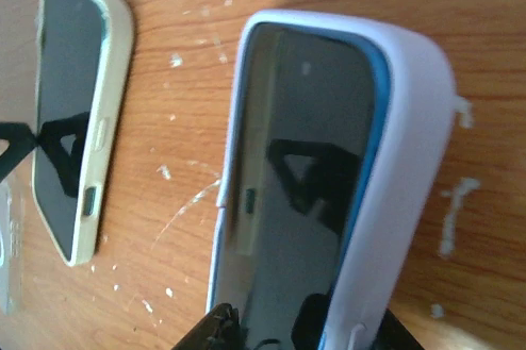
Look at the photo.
- Compared to the lilac phone case @ <409, 160>, does the cream-rimmed phone @ <68, 96> lie to the left or the right in this wrist-camera image?
- Left.
- Looking at the cream-rimmed phone @ <68, 96>, would the lilac phone case @ <409, 160> have to come closer to the camera or go farther from it to end up there?
- Farther.
- What's the vertical direction in the image for the gripper to approach the cream-rimmed phone @ <68, 96>?
- Up.
- In which vertical direction within the image would the gripper move away from the lilac phone case @ <409, 160>?
- Down.
